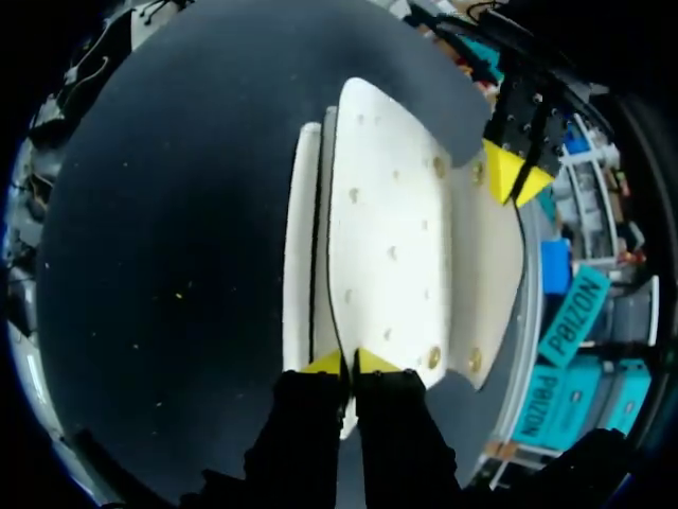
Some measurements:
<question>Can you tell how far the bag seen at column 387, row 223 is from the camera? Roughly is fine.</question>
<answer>13 cm</answer>
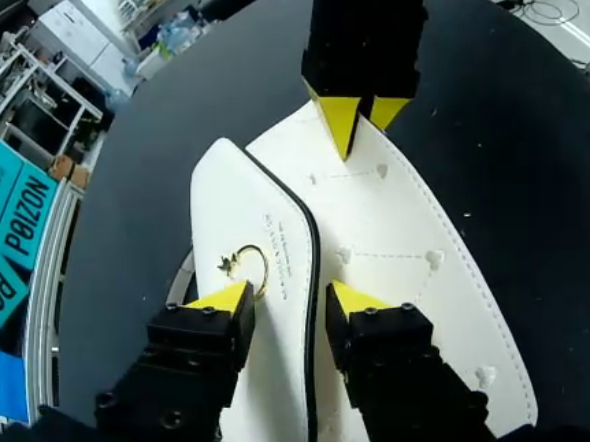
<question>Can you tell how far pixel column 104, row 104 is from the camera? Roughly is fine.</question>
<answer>298 cm</answer>
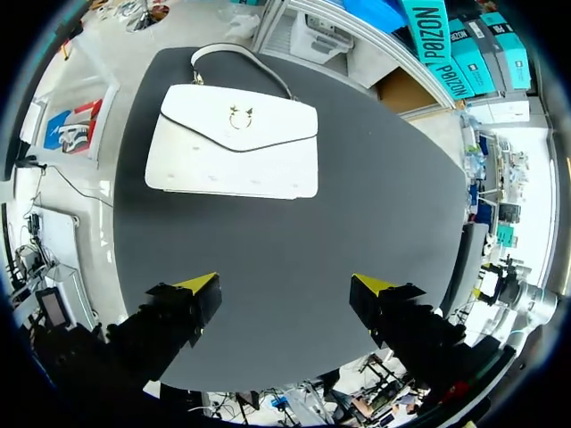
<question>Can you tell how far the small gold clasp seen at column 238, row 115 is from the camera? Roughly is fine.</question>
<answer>18 cm</answer>
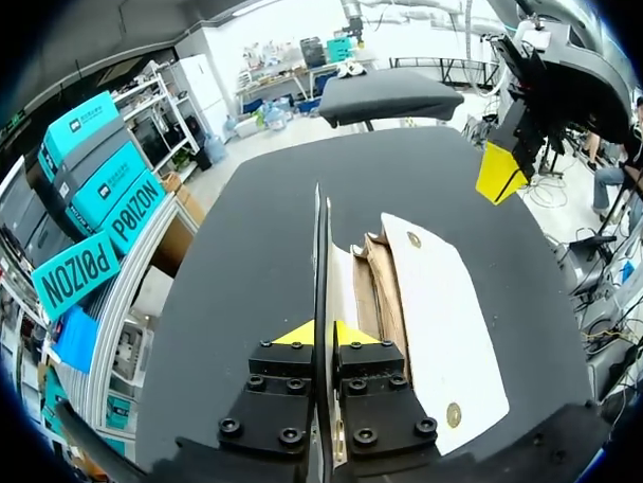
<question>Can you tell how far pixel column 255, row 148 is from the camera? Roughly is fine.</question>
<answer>315 cm</answer>
